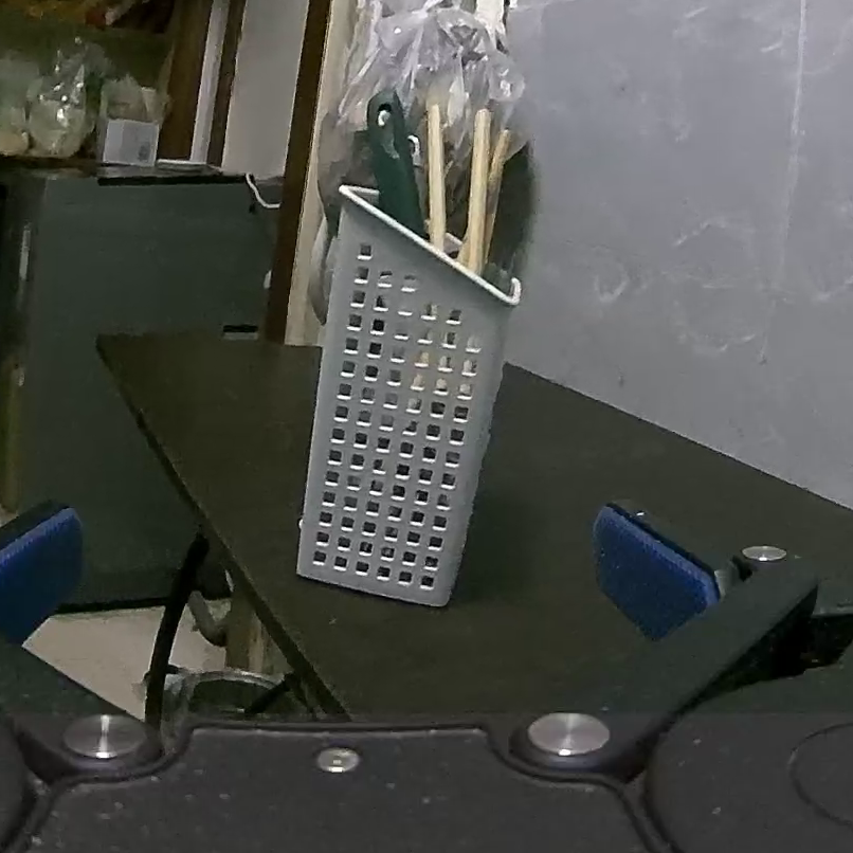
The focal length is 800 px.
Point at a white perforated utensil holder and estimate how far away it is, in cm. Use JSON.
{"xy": [414, 334], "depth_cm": 31.9}
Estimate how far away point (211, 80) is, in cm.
211.8
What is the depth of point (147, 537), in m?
1.463
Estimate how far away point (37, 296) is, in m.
1.307
